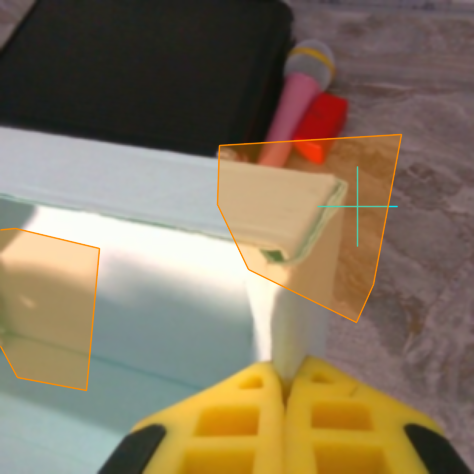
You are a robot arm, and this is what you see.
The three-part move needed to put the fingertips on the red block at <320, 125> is 38 mm to the right, 13 mm up and 301 mm forward.
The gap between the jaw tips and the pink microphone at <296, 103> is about 322 mm.
